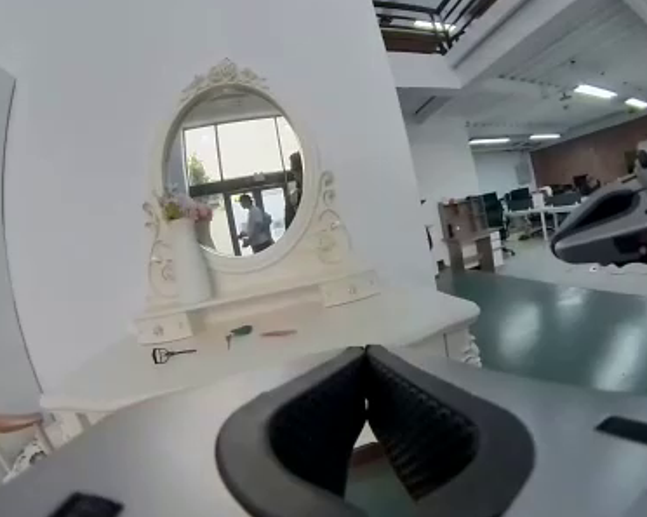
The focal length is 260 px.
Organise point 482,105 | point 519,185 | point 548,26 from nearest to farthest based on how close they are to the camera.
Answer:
point 548,26
point 482,105
point 519,185

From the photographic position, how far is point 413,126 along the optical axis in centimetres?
401.1

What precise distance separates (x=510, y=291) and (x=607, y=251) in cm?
310.3

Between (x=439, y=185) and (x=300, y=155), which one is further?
(x=439, y=185)

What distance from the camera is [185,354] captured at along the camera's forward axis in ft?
1.960

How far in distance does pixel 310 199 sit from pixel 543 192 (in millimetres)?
6544

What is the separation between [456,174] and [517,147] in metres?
2.208

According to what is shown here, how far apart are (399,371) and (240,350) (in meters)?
0.558

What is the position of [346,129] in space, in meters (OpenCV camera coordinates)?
(0.076, -0.460, 0.864)

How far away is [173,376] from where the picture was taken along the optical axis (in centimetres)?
49.0

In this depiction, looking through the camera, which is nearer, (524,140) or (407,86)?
(407,86)

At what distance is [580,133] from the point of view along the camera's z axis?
3.815 m

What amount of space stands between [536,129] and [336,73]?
5.977 meters

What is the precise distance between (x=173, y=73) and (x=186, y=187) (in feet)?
1.342

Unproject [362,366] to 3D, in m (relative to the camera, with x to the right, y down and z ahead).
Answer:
(0.015, 0.045, 0.104)

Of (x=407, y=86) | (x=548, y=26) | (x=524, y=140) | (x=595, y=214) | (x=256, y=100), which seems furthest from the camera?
(x=524, y=140)

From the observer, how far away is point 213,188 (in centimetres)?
83.3

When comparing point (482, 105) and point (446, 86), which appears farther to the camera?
point (482, 105)

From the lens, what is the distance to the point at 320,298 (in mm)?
811

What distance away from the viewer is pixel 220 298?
0.751 meters

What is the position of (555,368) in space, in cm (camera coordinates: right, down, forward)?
(140.0, 74.0, 121.6)

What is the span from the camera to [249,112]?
0.825m

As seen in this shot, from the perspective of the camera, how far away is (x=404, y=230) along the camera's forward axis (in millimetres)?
932
